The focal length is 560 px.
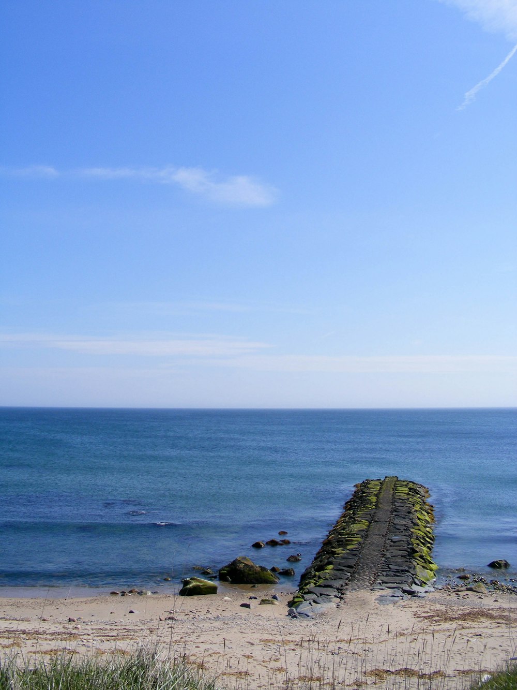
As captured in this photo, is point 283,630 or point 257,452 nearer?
point 283,630

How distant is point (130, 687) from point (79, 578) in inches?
640

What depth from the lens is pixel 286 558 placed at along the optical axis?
1009 inches

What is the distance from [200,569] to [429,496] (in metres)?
25.7

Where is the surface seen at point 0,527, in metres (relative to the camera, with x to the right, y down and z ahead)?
(-14.19, 10.02, 30.84)

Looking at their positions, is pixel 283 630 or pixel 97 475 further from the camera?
pixel 97 475

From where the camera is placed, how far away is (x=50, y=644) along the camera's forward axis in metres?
13.7

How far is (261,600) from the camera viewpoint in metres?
19.8

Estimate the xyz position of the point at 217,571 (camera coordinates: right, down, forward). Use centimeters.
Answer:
(-172, 958, 2375)

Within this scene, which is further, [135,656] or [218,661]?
[218,661]

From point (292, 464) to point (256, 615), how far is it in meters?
44.7

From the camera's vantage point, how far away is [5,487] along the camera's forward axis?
44.0 meters

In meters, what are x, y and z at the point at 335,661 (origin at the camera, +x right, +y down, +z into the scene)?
(1.79, 7.33, 12.98)

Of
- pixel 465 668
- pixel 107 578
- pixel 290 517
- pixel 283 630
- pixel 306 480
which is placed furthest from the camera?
pixel 306 480

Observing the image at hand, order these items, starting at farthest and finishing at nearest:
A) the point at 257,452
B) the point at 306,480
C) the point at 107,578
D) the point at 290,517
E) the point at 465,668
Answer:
the point at 257,452 → the point at 306,480 → the point at 290,517 → the point at 107,578 → the point at 465,668

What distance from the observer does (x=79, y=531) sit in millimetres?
30000

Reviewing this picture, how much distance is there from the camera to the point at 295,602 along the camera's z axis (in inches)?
734

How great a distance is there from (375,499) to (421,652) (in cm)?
2471

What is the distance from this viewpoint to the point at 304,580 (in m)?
21.9

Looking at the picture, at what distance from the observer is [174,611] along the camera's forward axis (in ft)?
60.0

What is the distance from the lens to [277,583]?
22484mm

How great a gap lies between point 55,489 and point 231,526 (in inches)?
724

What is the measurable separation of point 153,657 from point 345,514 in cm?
2654
